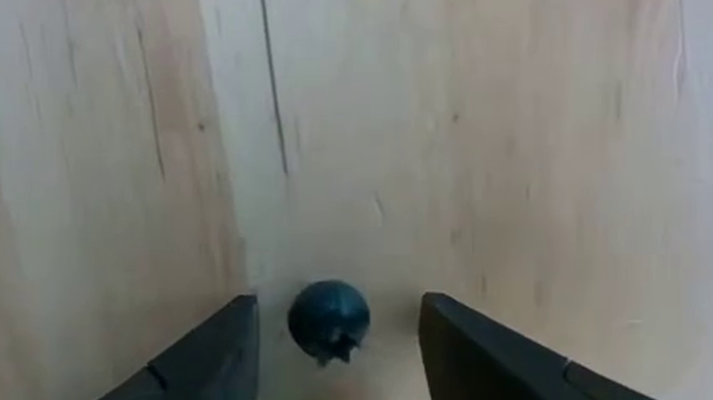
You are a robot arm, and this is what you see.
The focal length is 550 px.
**Question:** What's the distance to the spot at pixel [21, 126] from the camera position?
**Answer:** 10.0 cm

**Question:** Determine the distance from the spot at pixel [486, 124] to the spot at pixel [107, 365].
**Answer:** 8.8 cm

**Question:** Measure the spot at pixel [265, 53] to the spot at pixel [318, 351], straight line.
**Answer:** 5.7 cm

**Question:** Need depth of the spot at pixel [688, 222] from the camera.
**Answer:** 11.6 cm

**Question:** If I'm looking through this camera, how far away is the spot at pixel [318, 351]?
**Answer:** 10.3 cm

